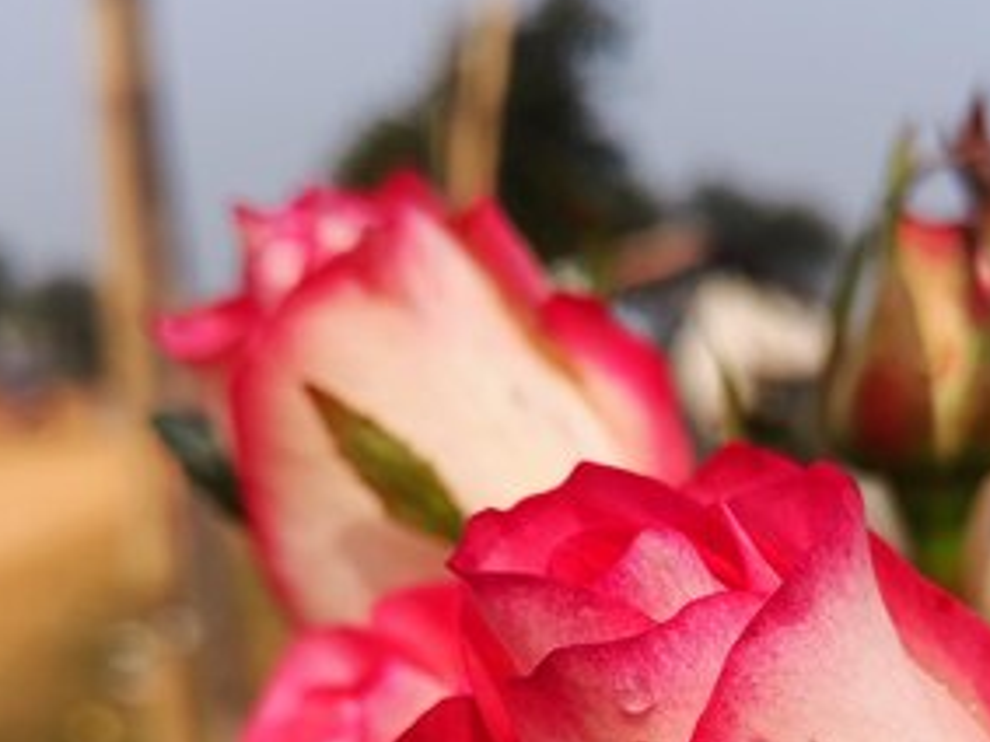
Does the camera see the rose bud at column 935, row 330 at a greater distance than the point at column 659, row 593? Yes
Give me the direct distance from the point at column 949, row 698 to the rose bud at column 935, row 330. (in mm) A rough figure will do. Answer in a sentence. The segment joining the point at column 949, row 698 and the rose bud at column 935, row 330 has a length of 70 mm.
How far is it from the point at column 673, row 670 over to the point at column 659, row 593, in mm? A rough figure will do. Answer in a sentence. Between the point at column 673, row 670 and the point at column 659, row 593, the distance is 9 mm.
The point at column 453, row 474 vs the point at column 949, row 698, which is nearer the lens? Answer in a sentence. In this photo, of the point at column 453, row 474 and the point at column 949, row 698, the one closer to the camera is the point at column 949, row 698.
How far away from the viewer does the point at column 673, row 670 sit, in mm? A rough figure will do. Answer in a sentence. The point at column 673, row 670 appears at a camera distance of 233 mm.
